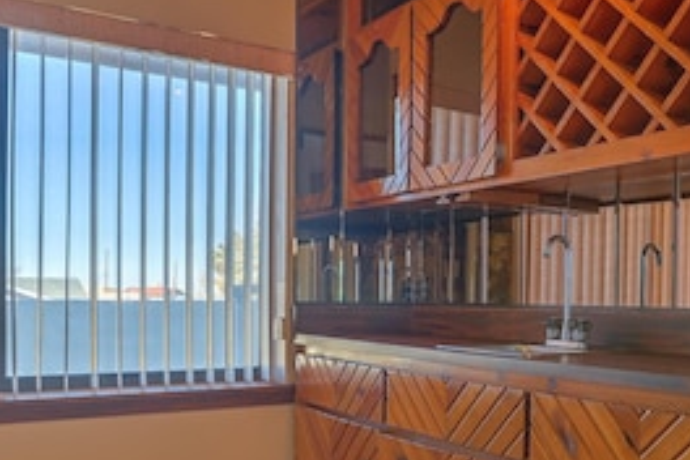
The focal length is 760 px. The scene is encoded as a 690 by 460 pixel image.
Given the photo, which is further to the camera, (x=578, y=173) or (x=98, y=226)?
(x=98, y=226)

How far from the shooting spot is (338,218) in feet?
10.4

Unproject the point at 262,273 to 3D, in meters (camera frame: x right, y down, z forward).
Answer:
(-0.29, 0.17, 2.84)

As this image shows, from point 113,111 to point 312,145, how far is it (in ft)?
2.66

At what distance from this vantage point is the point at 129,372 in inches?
102

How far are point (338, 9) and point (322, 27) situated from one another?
149 mm

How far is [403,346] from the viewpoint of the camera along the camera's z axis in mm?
2067

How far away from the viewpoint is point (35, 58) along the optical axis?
8.28ft

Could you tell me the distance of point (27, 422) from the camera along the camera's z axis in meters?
2.38

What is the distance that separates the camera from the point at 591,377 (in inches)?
57.1

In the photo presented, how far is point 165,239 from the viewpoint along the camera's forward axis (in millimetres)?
2642

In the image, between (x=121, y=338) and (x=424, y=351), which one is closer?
(x=424, y=351)

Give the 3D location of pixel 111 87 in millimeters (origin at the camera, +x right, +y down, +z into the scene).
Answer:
(-733, -443, 2611)

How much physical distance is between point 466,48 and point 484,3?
0.15 meters

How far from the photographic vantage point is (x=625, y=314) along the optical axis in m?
2.09

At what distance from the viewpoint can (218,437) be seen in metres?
2.64

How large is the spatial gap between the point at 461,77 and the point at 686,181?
0.79 m

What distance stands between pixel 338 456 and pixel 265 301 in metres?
0.69

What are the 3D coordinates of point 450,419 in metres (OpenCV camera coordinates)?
(0.27, 0.48, 1.85)

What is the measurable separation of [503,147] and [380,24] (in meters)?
0.88

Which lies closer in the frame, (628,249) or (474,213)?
(628,249)
